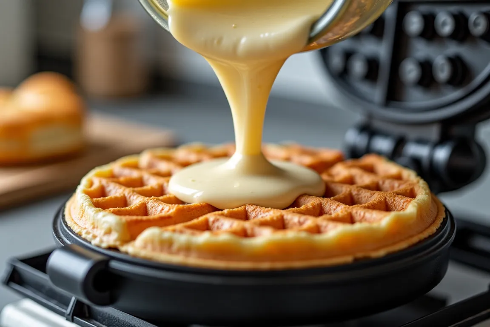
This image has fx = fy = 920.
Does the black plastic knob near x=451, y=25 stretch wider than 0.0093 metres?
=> yes
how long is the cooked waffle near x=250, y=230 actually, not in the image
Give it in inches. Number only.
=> 6.9
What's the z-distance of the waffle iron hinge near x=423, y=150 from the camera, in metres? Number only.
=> 0.551
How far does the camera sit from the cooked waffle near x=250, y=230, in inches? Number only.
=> 16.1
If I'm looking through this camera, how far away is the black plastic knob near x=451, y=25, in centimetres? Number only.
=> 52.5
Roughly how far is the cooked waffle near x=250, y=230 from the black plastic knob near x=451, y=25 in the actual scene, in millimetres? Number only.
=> 196
